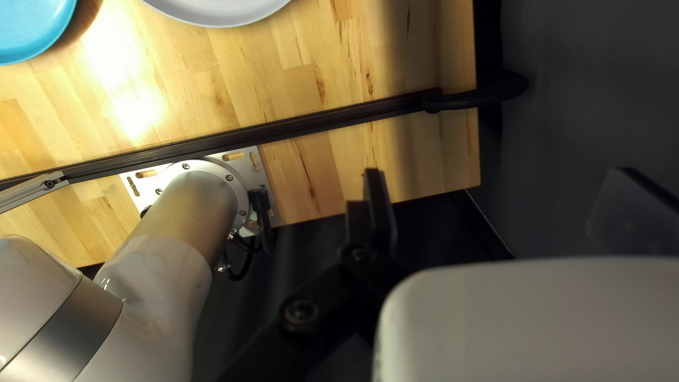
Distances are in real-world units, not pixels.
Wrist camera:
1. Distance of pixel (30, 168) relative to pixel (141, 148)?
around 0.151m
2. Distance of pixel (182, 361) relative to pixel (659, 291)?
around 0.297m
3. Distance of pixel (48, 304) relative to pixel (415, 17)?
around 0.419m
4. Quick one: depth of pixel (659, 291)?
around 0.071m
